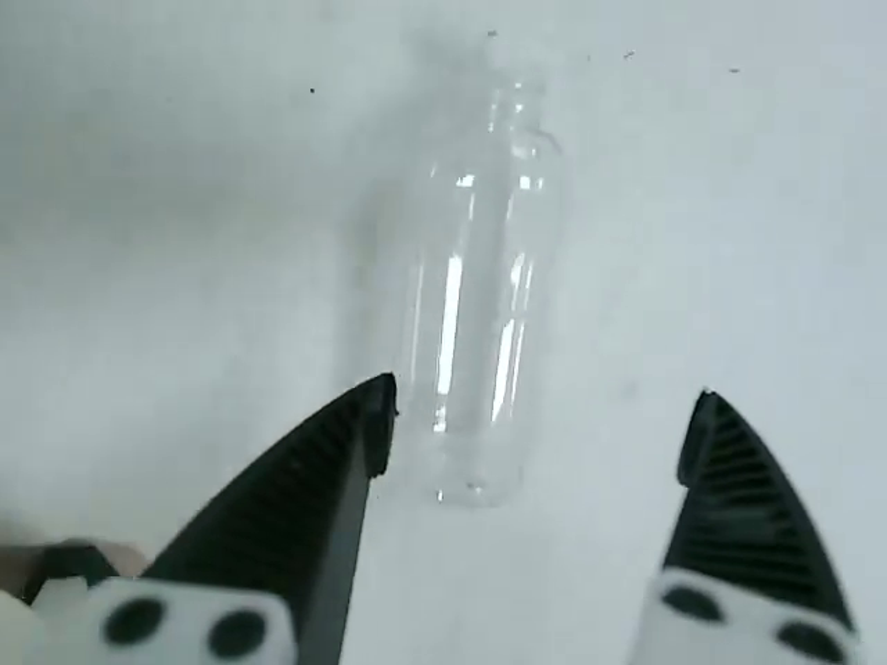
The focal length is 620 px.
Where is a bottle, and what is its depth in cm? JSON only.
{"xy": [485, 197], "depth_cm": 18.8}
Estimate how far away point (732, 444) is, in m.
0.106
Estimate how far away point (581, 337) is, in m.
0.205
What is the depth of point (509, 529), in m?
0.214
